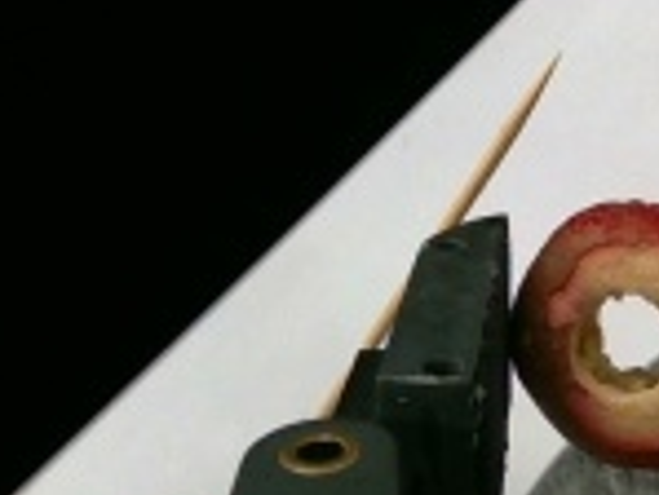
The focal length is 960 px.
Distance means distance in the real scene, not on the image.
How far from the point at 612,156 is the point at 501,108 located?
0.118 m

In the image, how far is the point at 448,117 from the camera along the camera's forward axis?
1.672 ft

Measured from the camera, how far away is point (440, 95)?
1.789 ft

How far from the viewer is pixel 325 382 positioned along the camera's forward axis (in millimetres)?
386

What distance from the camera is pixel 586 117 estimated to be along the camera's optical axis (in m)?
0.407

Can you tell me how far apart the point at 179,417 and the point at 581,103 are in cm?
22.7

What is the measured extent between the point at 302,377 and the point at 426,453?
1.088ft

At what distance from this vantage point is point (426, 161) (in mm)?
486

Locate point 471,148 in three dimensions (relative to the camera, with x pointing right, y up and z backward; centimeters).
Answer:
(6.9, 4.8, -46.4)

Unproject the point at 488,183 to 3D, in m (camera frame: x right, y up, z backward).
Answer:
(0.070, 0.028, -0.421)

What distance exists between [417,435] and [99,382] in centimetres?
122.1

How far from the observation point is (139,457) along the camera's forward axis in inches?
17.71

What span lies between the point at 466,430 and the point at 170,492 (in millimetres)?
350

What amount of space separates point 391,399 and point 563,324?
19mm

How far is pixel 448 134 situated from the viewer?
1.616 feet

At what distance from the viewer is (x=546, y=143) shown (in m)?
0.411

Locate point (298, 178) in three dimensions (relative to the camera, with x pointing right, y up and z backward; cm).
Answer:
(-3.5, 9.1, -132.1)

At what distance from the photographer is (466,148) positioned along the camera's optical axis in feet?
1.530
